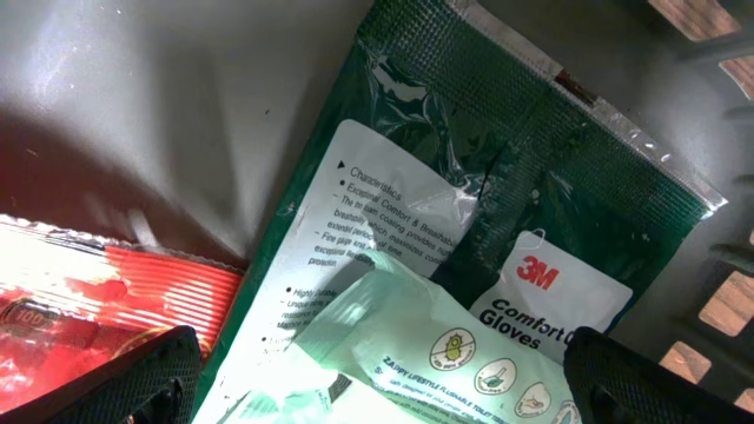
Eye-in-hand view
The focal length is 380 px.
Q: Estimate how much forward motion is left before the fingertips draw level with the glare-washed red packet at x=96, y=295.
A: 1.1 cm
Q: For alignment with the glare-washed red packet at x=96, y=295, is a rightward move of the end effector required?
A: No
Q: My fingers vs the green packet at x=396, y=340: how far apart, left to right?
A: Right 0.5 cm
Q: In the end effector frame, what up/down move lines me up with the glare-washed red packet at x=96, y=295?
A: Up 0.7 cm
